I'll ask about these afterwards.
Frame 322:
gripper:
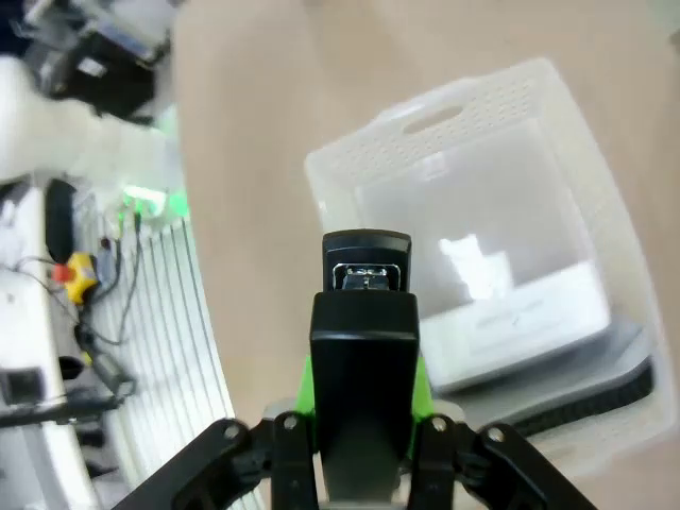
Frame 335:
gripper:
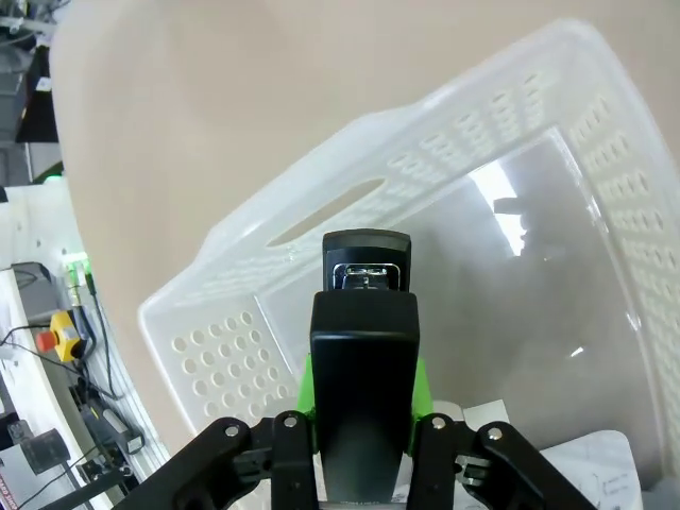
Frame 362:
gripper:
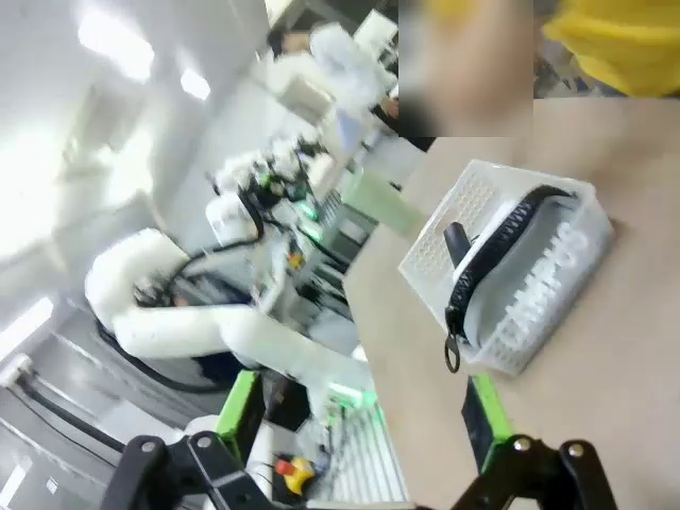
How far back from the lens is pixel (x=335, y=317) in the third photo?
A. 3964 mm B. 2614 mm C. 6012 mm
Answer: B
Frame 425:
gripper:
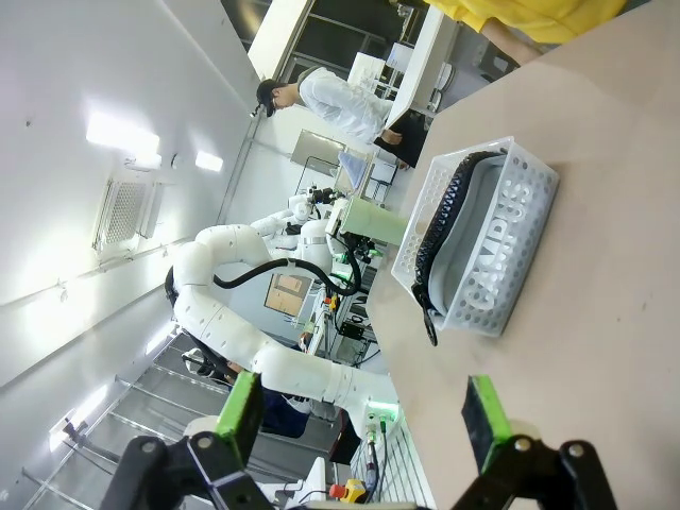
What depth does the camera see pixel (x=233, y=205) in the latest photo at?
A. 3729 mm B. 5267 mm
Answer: B
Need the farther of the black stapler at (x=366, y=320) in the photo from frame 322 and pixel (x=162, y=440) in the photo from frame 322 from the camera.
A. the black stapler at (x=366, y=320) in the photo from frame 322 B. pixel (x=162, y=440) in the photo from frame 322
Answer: B
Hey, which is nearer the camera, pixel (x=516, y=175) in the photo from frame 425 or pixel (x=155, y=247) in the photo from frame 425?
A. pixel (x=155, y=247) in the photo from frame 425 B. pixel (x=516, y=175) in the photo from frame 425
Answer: B
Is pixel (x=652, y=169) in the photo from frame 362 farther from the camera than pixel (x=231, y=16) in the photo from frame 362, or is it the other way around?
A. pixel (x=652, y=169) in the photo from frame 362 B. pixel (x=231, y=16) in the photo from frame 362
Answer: B
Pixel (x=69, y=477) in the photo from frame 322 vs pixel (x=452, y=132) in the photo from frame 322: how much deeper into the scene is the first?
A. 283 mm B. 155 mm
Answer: A
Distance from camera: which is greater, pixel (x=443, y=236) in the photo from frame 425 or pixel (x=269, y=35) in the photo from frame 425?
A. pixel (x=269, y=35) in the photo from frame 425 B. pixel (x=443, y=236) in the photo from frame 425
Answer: A
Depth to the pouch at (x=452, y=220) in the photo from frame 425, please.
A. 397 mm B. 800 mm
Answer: A
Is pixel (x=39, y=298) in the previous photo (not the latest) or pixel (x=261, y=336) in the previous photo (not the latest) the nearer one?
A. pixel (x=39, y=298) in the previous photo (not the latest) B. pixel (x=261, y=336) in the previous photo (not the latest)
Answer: B
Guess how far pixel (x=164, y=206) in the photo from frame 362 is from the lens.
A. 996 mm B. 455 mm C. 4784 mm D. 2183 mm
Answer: C
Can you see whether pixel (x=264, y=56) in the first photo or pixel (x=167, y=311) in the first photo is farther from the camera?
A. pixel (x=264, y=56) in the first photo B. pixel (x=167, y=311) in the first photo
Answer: B
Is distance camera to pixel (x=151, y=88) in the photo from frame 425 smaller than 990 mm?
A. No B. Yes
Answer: A
